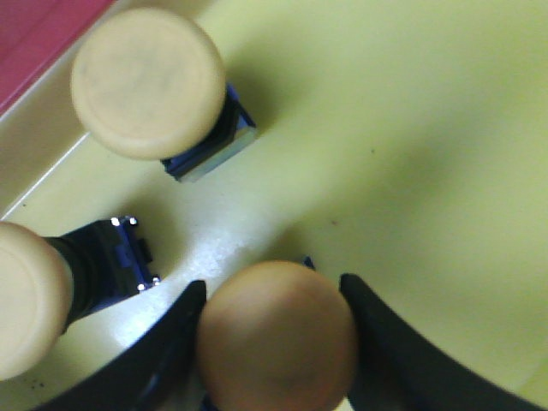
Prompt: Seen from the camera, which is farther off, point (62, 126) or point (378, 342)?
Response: point (62, 126)

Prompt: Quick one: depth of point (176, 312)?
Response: 9.4 centimeters

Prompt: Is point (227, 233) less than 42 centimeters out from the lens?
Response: yes

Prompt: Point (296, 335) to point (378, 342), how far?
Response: 1.6 centimeters

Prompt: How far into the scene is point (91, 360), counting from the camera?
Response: 17.3 centimeters

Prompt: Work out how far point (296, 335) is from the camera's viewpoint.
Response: 8.6 centimeters

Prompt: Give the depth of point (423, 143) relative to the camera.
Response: 17.2 centimeters

